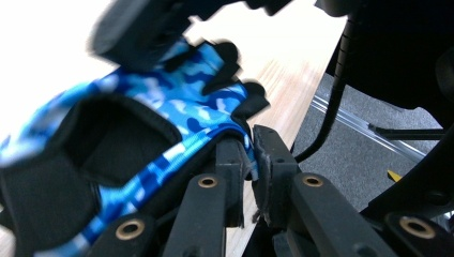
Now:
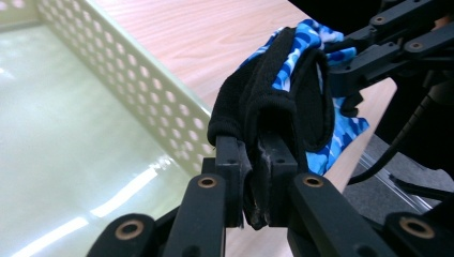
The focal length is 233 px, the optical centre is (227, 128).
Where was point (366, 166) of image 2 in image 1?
[344, 121]
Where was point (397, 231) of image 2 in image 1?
on the gripper
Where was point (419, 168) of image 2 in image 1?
[396, 111]
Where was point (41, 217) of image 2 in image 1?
out of view
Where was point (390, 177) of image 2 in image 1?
[369, 127]
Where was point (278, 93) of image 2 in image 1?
moved
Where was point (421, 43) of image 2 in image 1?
out of view
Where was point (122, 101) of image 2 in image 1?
out of view
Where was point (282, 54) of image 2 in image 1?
moved
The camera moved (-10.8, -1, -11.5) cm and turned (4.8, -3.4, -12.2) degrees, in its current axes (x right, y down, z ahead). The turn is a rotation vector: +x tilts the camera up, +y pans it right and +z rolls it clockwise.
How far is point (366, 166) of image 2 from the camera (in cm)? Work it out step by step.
Match in image 1: (344, 121)
Lens distortion: small
Without the rotation = (344, 121) rotated by (-4.8, 3.4, 12.2) degrees = (359, 168)
Disparity in x = 359 - 366 = -7 px, too small to triangulate
Depth by eye ~ 139.2 cm
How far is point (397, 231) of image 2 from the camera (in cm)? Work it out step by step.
Match in image 1: it moves with the camera, so can't triangulate
Depth by eye ~ 5.3 cm
